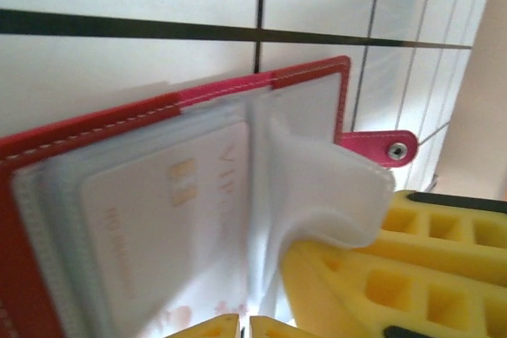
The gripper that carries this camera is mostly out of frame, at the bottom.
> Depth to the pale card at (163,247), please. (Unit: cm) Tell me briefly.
Close to 9.2 centimetres.
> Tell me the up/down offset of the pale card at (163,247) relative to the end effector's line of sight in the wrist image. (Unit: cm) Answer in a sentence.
Move 2.1 centimetres up.
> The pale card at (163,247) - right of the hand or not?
nope
